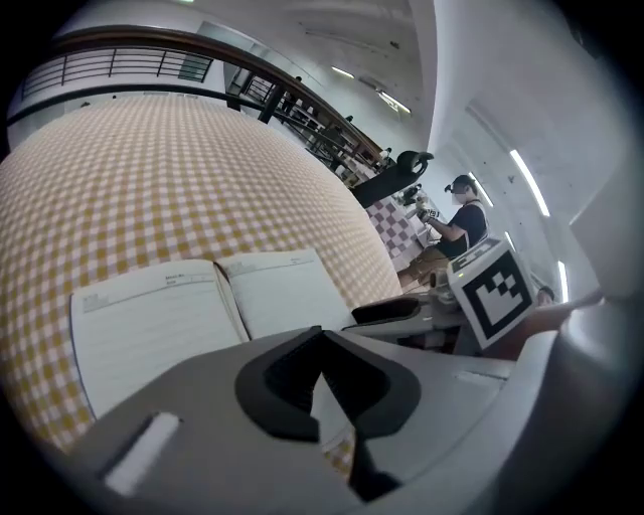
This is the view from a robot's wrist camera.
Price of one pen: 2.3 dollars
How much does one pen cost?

One pen costs 2.3 dollars.

When you look at this picture and think about how far things are from the camera, which would you say is nearer, the notebook near column 202, row 311 or the surface at column 300, row 222?

notebook near column 202, row 311

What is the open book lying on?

The open book is lying on a yellow and white checked cloth.

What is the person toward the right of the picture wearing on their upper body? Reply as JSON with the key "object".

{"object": "dark short-sleeved top"}

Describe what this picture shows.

A wide-angle view from a gripper shows an open notebook on a yellow and white checked cloth, with a person in a dark top working in the background of a bright white room.

